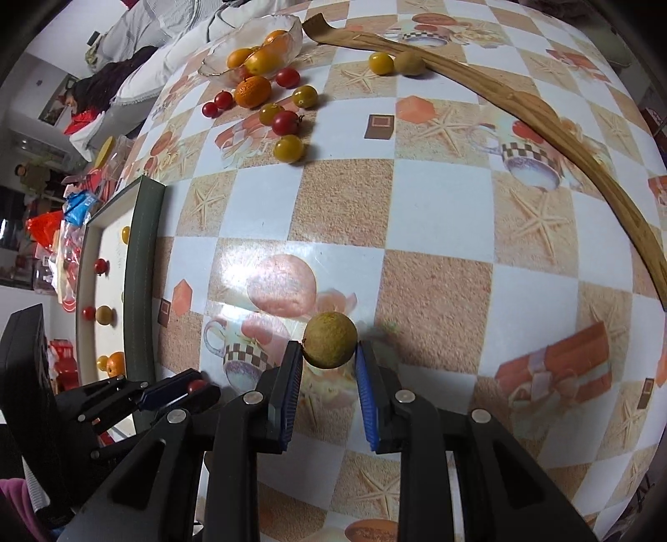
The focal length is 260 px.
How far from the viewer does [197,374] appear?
0.179 metres

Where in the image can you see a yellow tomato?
(380, 62)

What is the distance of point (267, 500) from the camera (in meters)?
0.151

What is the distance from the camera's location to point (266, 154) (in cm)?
19.1

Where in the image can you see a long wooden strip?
(537, 112)

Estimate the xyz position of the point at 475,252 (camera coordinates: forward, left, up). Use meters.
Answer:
(0.130, -0.085, 0.018)

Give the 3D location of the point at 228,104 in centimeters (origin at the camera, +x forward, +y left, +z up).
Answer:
(21.9, 11.0, 20.2)

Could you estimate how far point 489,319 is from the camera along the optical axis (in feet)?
0.402

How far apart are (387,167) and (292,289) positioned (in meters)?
0.103

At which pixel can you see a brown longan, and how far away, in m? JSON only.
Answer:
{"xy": [329, 340], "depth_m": 0.110}

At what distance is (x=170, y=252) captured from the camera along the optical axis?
218 mm

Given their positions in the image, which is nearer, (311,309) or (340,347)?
(340,347)

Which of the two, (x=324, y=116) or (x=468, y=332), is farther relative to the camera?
(x=324, y=116)

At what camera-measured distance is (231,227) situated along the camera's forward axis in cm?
19.1

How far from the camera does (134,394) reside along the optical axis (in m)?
0.137

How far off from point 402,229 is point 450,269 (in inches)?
1.46

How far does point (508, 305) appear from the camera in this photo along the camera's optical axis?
0.119 metres

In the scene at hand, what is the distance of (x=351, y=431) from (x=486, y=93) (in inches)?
10.24

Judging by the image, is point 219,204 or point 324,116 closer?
point 324,116

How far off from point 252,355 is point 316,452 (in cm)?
8.2
